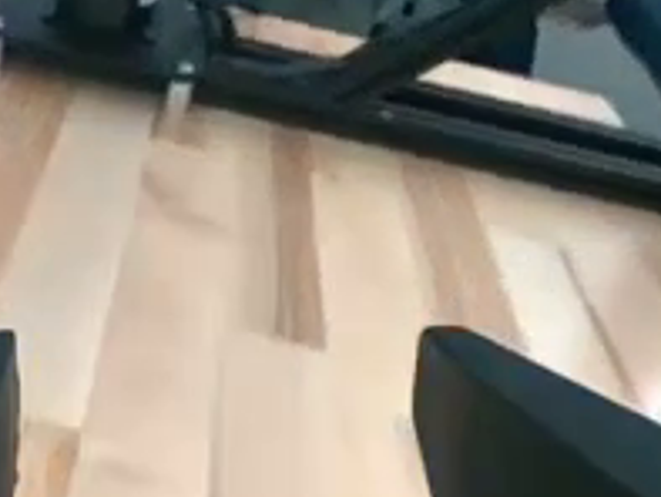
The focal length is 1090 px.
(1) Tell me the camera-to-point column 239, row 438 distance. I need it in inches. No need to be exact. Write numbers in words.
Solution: Fifteen inches
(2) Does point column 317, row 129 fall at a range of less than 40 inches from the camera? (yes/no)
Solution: Yes
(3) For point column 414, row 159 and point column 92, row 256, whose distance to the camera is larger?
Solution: Point column 414, row 159
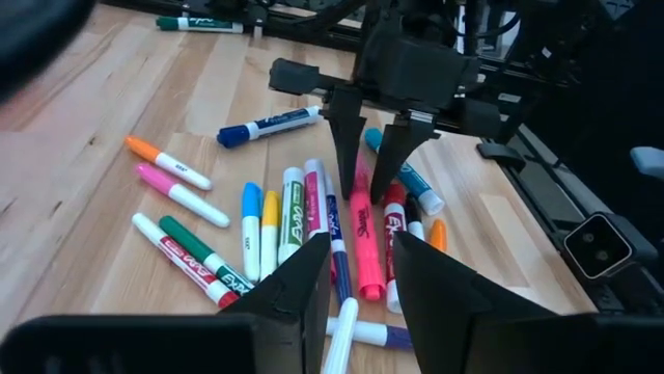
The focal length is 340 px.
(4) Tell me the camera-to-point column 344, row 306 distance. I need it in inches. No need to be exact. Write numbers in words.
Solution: Eight inches
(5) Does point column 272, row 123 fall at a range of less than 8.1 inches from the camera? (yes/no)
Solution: No
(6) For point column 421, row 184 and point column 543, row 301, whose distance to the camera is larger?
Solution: Point column 421, row 184
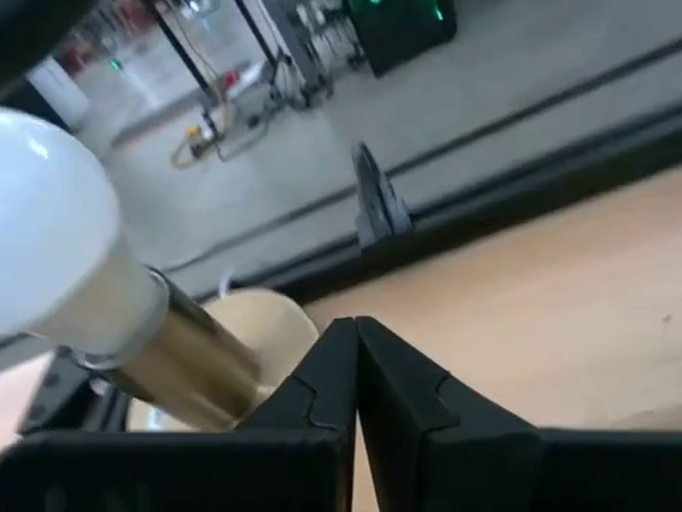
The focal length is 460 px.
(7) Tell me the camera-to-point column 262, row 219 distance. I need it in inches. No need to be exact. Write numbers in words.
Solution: Eighty-one inches
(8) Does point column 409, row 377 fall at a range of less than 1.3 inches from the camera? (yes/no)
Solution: No
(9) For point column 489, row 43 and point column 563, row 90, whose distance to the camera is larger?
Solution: Point column 489, row 43
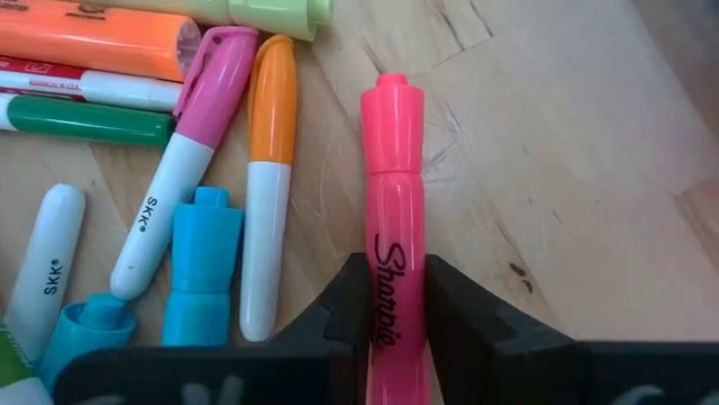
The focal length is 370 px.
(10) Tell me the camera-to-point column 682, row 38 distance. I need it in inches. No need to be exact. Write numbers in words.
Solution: Five inches
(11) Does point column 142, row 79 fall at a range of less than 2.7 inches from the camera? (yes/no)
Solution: No
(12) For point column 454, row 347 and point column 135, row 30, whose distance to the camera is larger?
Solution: Point column 135, row 30
